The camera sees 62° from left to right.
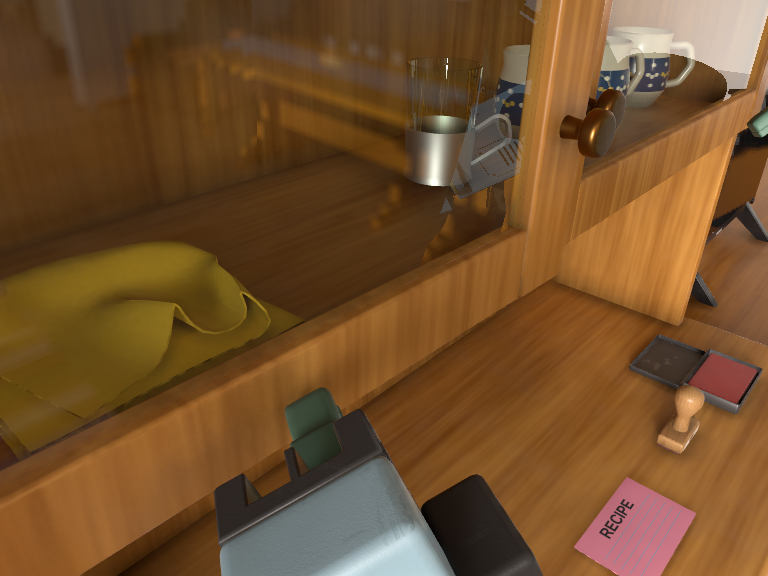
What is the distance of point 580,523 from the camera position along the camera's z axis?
660 millimetres

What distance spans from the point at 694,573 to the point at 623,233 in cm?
54.0

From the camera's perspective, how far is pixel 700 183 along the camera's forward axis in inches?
35.56

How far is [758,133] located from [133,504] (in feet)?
1.228

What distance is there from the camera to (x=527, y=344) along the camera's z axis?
3.111 ft

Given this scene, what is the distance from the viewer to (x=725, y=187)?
122.2 centimetres

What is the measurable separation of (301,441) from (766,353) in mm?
920

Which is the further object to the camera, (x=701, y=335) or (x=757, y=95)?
(x=701, y=335)

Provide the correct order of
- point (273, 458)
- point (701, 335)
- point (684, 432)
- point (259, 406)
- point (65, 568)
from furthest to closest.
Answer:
point (701, 335) → point (684, 432) → point (273, 458) → point (259, 406) → point (65, 568)

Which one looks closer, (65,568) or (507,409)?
(65,568)

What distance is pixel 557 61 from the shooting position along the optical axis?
1.143 ft

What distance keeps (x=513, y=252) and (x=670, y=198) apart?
25.78 inches

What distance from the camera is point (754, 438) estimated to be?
78.0cm

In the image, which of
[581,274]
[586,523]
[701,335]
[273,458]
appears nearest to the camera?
[586,523]

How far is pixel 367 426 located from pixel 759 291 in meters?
1.284

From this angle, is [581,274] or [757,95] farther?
[581,274]

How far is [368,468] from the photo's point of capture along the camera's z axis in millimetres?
157

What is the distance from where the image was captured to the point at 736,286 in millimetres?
1244

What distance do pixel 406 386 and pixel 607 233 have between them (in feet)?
1.411

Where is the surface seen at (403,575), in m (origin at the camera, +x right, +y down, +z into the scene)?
(0.004, 0.064, 0.141)

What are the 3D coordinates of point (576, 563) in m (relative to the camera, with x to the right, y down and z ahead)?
(0.186, 0.266, 0.618)

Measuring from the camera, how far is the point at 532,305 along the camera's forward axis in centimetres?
104.9

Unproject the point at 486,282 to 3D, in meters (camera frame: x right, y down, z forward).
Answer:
(0.061, -0.003, 0.379)
